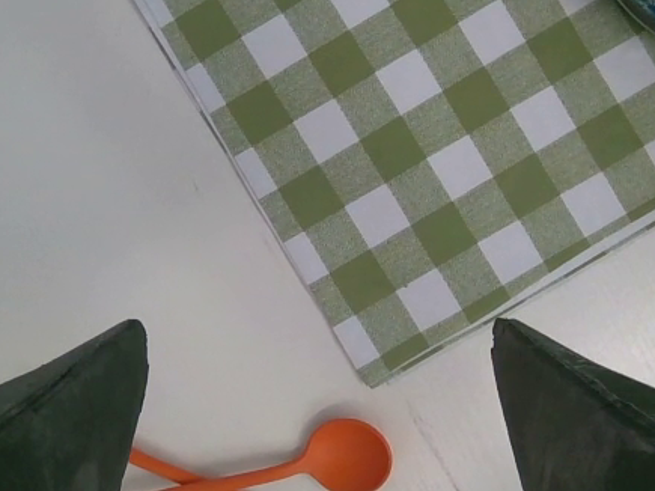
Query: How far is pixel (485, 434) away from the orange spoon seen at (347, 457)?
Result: Around 73mm.
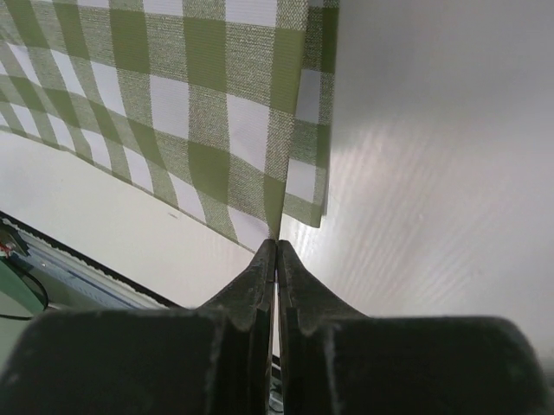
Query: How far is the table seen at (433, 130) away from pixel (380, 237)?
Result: Around 74mm.
